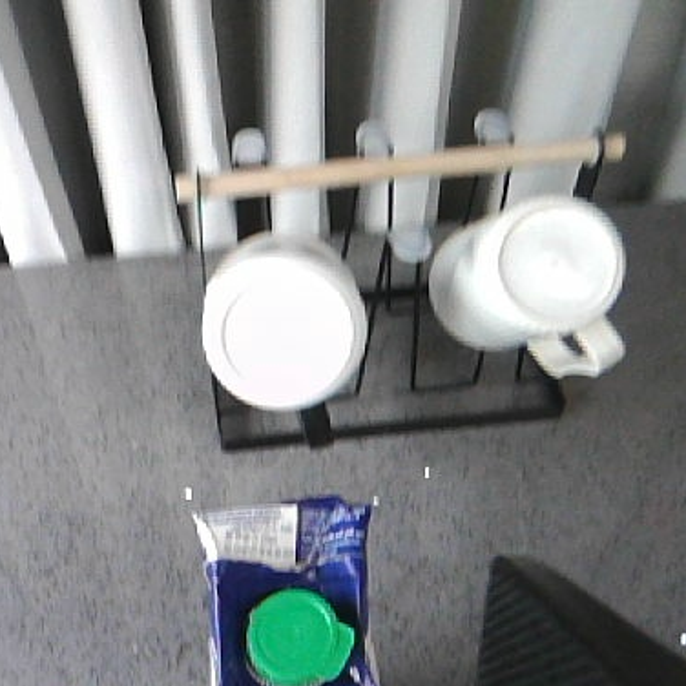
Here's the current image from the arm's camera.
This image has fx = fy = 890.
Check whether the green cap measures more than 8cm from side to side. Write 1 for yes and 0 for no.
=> 0
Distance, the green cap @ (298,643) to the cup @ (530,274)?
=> Approx. 27.2cm
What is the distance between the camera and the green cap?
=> Approx. 30.3cm
